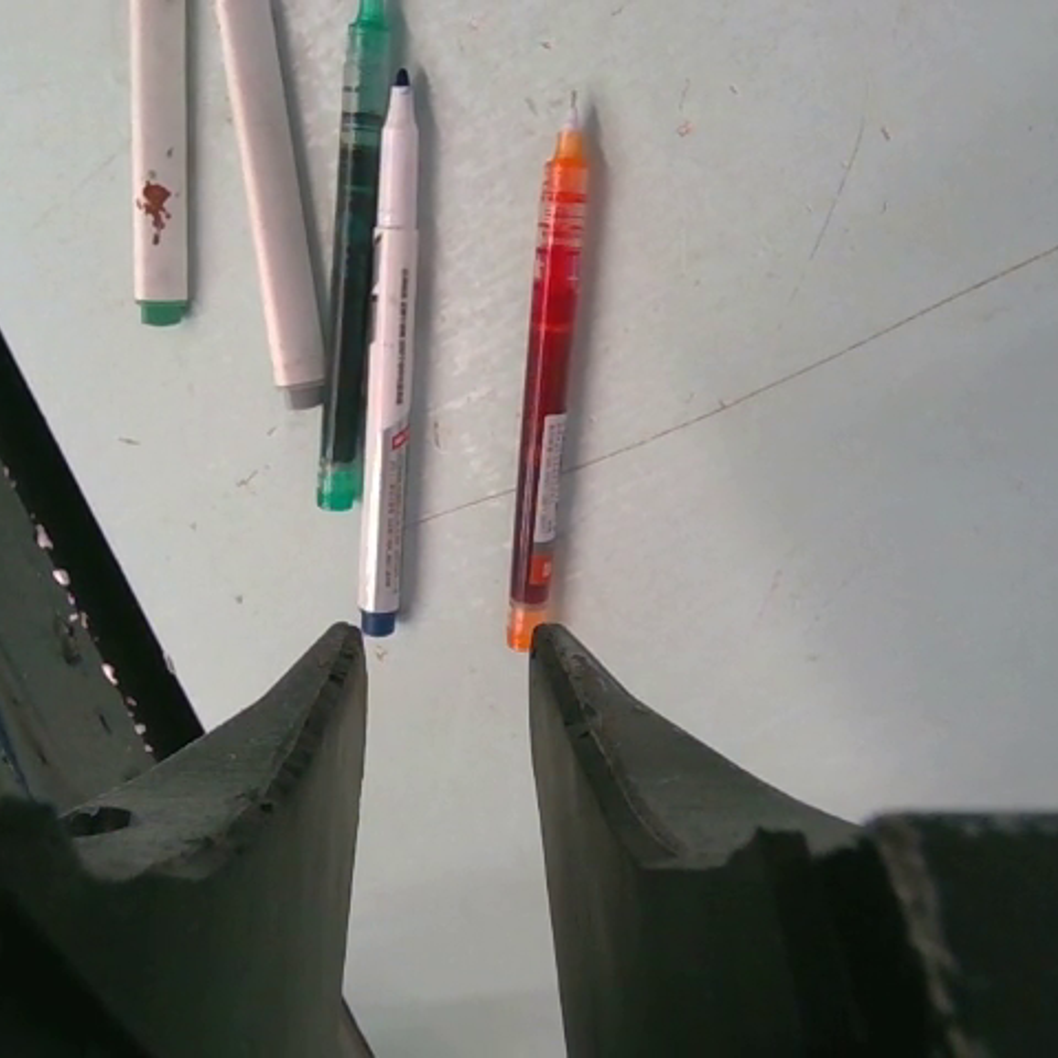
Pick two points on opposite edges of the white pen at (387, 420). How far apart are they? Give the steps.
Real size: about 13.1 cm
Edge pixels: (376, 636), (406, 72)
Apparent size = sqrt((406 - 376)^2 + (636 - 72)^2) = 565 px
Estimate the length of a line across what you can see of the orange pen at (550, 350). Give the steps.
Real size: about 12.0 cm
Edge pixels: (522, 651), (573, 112)
Apparent size = sqrt((573 - 522)^2 + (651 - 112)^2) = 541 px
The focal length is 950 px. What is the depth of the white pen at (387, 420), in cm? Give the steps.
Depth = focal length * real size / apparent size = 950 * 13.1 / 565 = 22.0 cm
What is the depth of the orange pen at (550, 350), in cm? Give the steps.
Depth = focal length * real size / apparent size = 950 * 12.0 / 541 = 21.1 cm
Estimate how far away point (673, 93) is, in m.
0.188
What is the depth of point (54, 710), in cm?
31.1
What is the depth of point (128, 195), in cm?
24.5
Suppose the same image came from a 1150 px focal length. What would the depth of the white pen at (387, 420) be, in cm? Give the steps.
Depth = focal length * real size / apparent size = 1150 * 13.1 / 565 = 26.7 cm
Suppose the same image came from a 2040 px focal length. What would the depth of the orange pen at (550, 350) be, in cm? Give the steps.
Depth = focal length * real size / apparent size = 2040 * 12.0 / 541 = 45.2 cm
